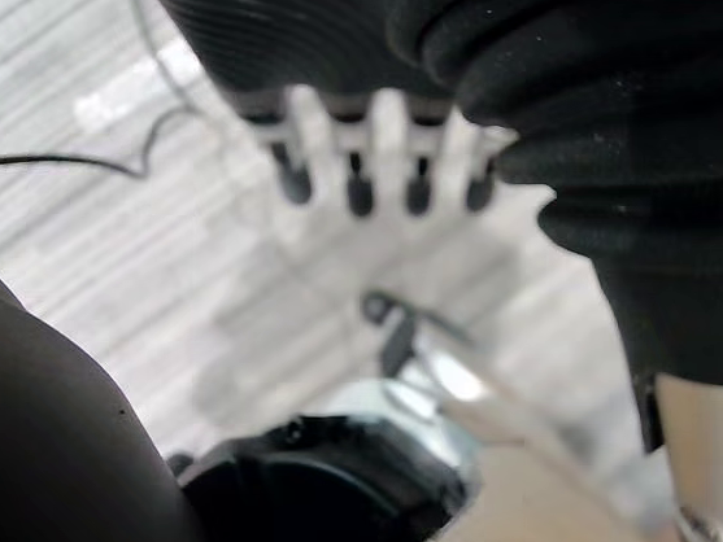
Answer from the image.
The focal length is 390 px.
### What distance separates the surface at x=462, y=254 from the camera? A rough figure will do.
It's roughly 0.58 m from the lens.

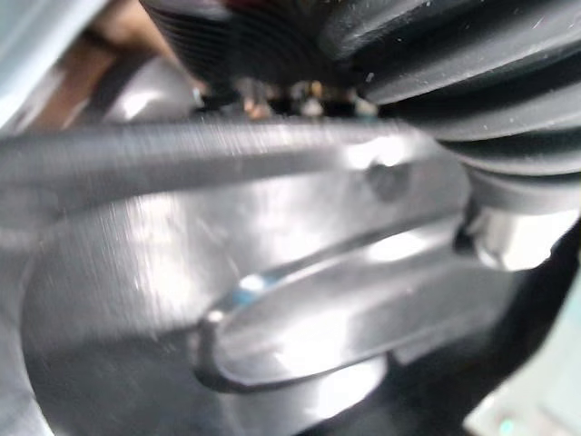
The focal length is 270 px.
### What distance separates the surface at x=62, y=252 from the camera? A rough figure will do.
It's roughly 0.07 m from the lens.

